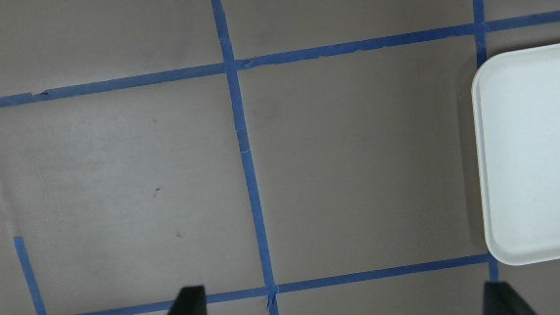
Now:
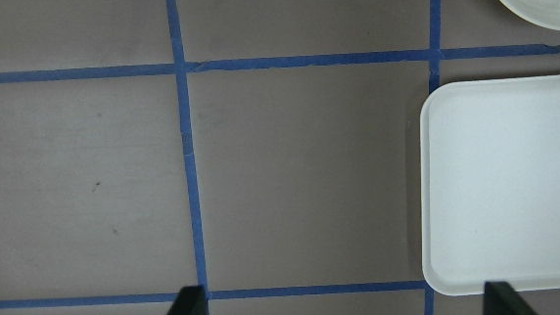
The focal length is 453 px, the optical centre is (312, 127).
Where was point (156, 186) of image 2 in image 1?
[215, 186]
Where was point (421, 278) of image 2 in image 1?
[484, 251]
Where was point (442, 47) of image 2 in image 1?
[486, 20]
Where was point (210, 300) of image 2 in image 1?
[278, 294]
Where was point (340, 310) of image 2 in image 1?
[406, 292]
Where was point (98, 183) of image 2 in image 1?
[158, 188]
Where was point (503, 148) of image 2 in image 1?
[555, 113]
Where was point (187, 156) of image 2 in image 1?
[244, 153]
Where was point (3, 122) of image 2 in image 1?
[60, 138]
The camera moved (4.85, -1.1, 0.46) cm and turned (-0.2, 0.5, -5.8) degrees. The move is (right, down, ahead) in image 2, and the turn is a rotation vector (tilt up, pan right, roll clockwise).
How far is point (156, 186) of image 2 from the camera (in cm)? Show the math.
Same point in image 1: (215, 186)
Lens distortion: small
Without the rotation = (215, 186) rotated by (0.2, -0.5, 5.8) degrees = (206, 174)
Parallax in x = 206 - 156 = 50 px
Pixels from centre = 206 - 312 = -106 px
Depth = (focal length × move right - pixels from centre × move ahead) / parallax = (453 × 4.85 - (-106) × 0.46) / 50 = (2197.05 - (-48.76)) / 50 = 2245.81 / 50 = 44.9 cm
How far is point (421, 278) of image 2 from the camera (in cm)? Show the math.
Same point in image 1: (484, 251)
Lens distortion: small
Without the rotation = (484, 251) rotated by (0.2, -0.5, 5.8) degrees = (466, 265)
Parallax in x = 466 - 421 = 45 px
Pixels from centre = 466 - 312 = 154 px
Depth = (focal length × move right - pixels from centre × move ahead) / parallax = (453 × 4.85 - 154 × 0.46) / 45 = (2197.05 - 70.84) / 45 = 2126.21 / 45 = 47.2 cm
